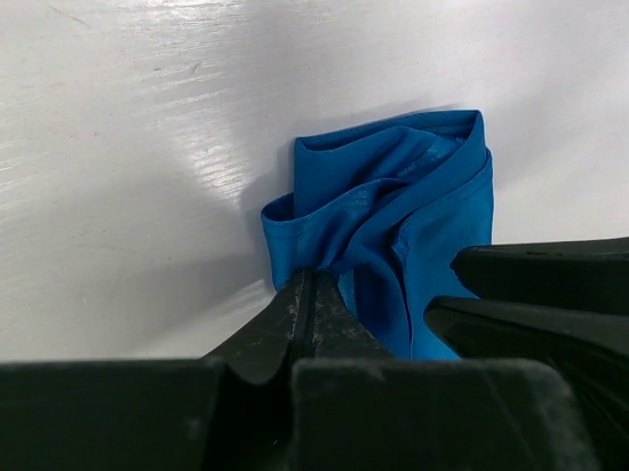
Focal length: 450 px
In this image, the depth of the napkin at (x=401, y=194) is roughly 15.1 centimetres.
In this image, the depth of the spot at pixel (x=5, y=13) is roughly 10.0 centimetres.
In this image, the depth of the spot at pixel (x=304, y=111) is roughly 14.4 centimetres.
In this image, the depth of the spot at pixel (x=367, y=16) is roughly 14.3 centimetres.
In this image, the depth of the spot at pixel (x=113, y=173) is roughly 12.2 centimetres.
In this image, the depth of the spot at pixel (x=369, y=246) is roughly 15.1 centimetres.
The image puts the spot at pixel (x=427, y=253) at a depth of 16.2 centimetres.
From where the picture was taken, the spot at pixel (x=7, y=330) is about 12.4 centimetres away.
